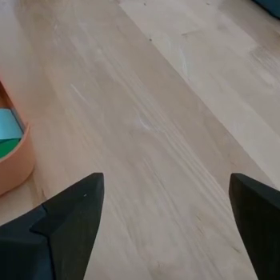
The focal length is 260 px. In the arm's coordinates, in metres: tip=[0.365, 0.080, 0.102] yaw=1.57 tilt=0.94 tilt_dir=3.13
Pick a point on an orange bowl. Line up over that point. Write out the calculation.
Orange bowl: at (5, 172)
Going straight down, the gripper lands at: (154, 239)
Gap right in the image ≈ -0.103 m
Gap up in the image ≈ 0.030 m
Image right, in the arm's axes = (cos(yaw), sin(yaw)) = (cos(1.57), sin(1.57)) = (0.001, 1.000)
Image up, in the arm's axes = (-sin(yaw), cos(yaw)) = (-1.000, 0.001)
Move = gap right × image right + gap up × image up = -0.103 × (0.001, 1.000) + 0.030 × (-1.000, 0.001) = (-0.030, -0.103) m
New position = tip + move = (0.365, 0.080) + (-0.030, -0.103) = (0.335, -0.023) m
Distance to move = √((-0.030)² + (-0.103)²) = 0.107 m
Lined up before the move (within 0.02 m)? 0.107 ≥ 0.02, so no
